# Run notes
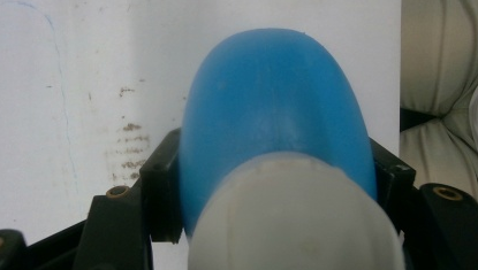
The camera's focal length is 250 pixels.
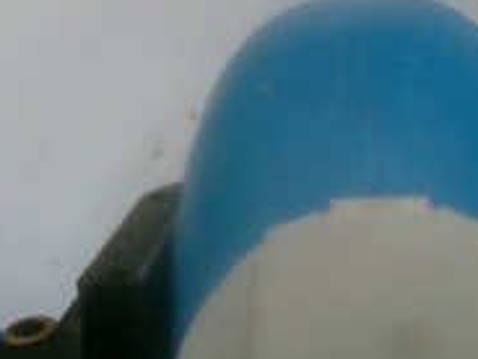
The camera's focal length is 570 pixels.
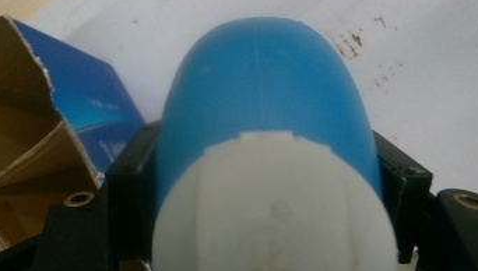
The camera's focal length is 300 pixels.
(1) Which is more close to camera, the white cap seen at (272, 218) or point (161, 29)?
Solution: the white cap seen at (272, 218)
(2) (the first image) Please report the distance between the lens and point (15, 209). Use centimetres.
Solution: 24.5 cm
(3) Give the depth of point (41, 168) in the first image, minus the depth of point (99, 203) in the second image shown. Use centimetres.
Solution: -12.1 cm
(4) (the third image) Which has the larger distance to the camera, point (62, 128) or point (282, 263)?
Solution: point (62, 128)
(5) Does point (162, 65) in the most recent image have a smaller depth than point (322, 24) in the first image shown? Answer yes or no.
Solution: no
